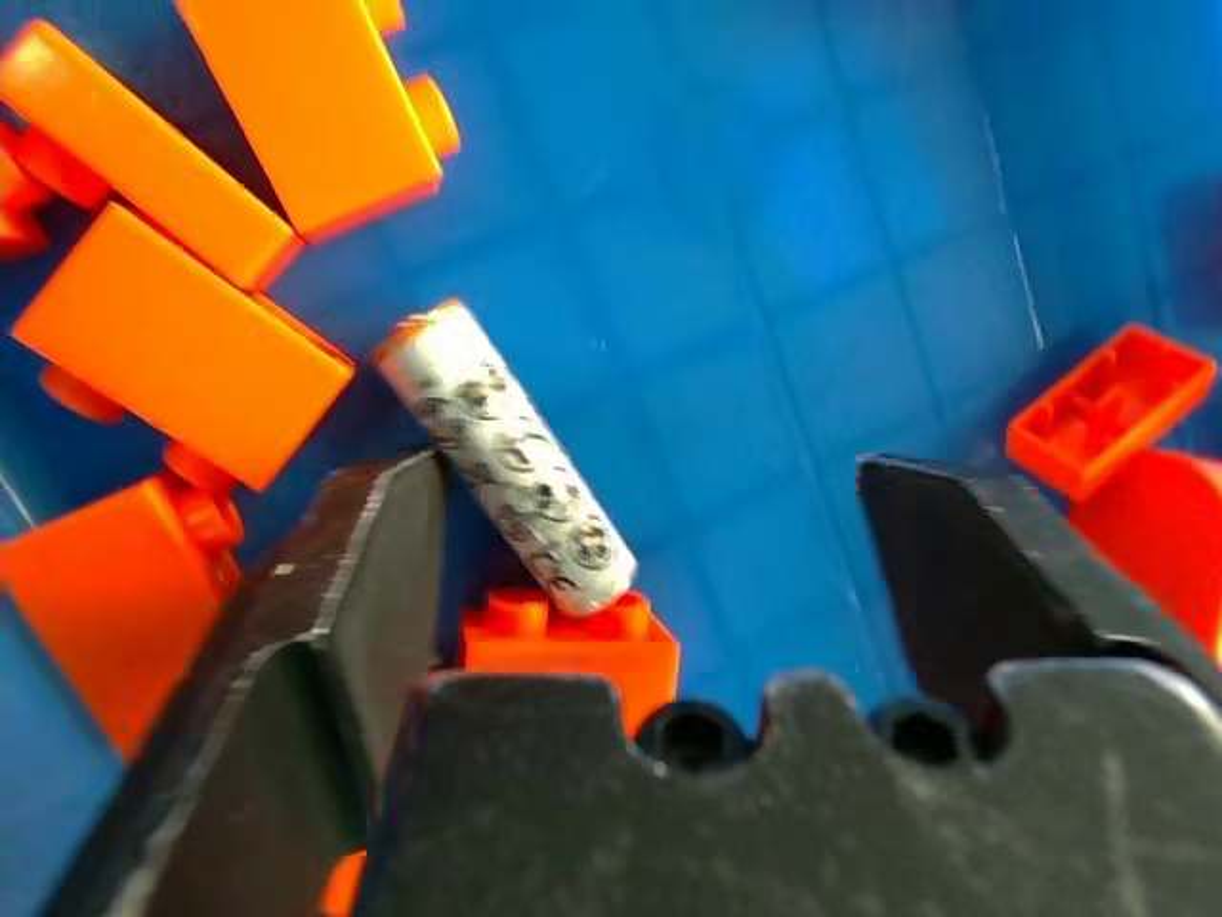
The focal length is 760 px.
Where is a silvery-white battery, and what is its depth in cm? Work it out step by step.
Location: (440, 358)
Opposite edges: (409, 320), (616, 596)
Apparent size = √((616 - 409)² + (596 - 320)²) = 345 px
Real size ≈ 4.8 cm
Depth = focal length × real size / apparent size = 760 × 4.8 / 345 = 10.6 cm
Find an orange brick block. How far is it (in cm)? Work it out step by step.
Location: (205, 362)
Opposite edges: (53, 275), (305, 435)
Apparent size = √((305 - 53)² + (435 - 275)²) = 299 px
Real size ≈ 3.2 cm
Depth = focal length × real size / apparent size = 760 × 3.2 / 299 = 8.1 cm
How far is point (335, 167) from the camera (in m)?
0.088
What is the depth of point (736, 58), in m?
0.126
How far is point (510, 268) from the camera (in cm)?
12.0
